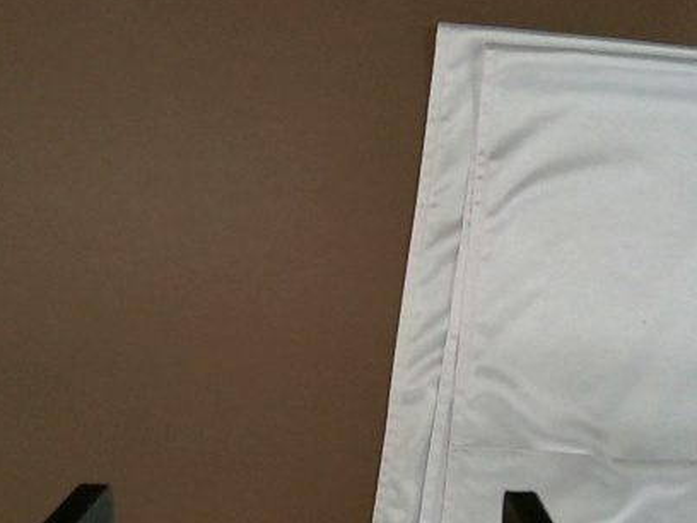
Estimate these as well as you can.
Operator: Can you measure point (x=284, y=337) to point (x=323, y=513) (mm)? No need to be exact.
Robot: around 162 mm
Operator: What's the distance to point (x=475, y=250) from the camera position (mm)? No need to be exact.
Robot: around 585 mm
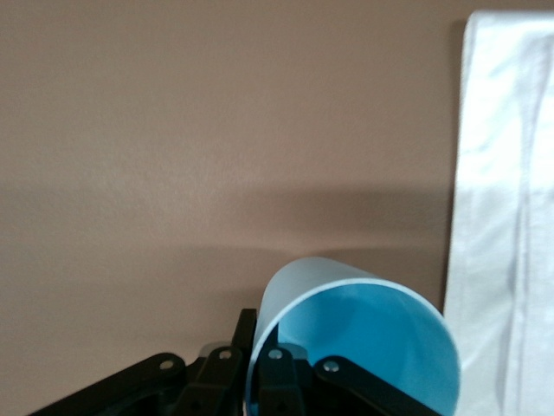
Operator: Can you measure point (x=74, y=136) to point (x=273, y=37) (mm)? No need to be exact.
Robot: around 147 mm
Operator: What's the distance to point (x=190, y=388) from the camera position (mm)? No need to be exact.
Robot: around 92 mm
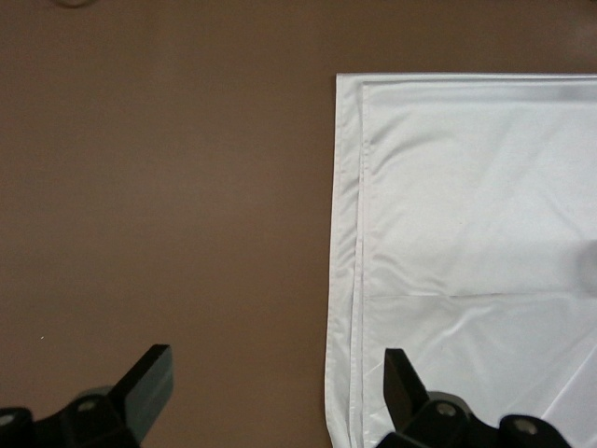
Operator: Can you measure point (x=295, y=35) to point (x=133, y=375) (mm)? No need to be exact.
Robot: around 606 mm
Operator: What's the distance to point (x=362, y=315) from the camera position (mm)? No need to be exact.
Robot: around 610 mm
